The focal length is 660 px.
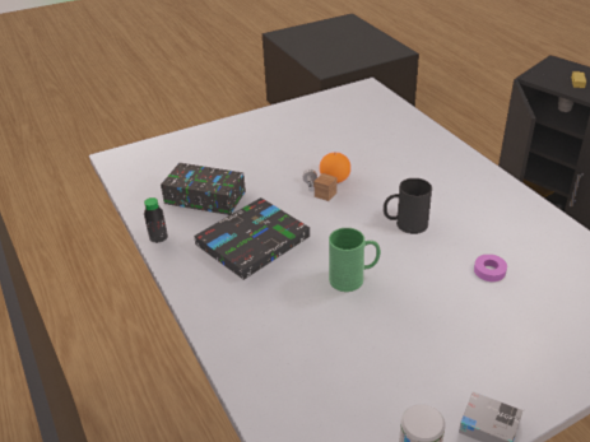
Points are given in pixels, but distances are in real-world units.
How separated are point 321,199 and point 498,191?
443 mm

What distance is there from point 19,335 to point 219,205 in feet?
1.91

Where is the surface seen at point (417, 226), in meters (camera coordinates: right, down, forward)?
(0.278, 0.012, 1.490)

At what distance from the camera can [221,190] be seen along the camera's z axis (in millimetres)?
1568

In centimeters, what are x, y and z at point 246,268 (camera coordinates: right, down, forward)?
(-10.1, 9.9, 139.7)

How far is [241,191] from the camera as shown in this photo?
1.63 m

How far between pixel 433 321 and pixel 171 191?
0.70 m

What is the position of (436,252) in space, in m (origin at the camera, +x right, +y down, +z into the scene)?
(0.314, 0.071, 1.451)

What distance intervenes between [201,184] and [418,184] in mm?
513

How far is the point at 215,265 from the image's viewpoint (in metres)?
1.45

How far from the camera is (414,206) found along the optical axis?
1.46m

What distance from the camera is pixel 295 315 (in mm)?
1323

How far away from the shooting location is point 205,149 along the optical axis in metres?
1.82

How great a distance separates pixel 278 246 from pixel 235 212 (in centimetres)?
16.5

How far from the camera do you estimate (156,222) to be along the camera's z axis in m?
1.48

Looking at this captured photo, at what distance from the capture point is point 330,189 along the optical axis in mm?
1601

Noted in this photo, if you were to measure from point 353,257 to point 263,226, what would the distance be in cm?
27.7

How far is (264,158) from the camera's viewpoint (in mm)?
1778
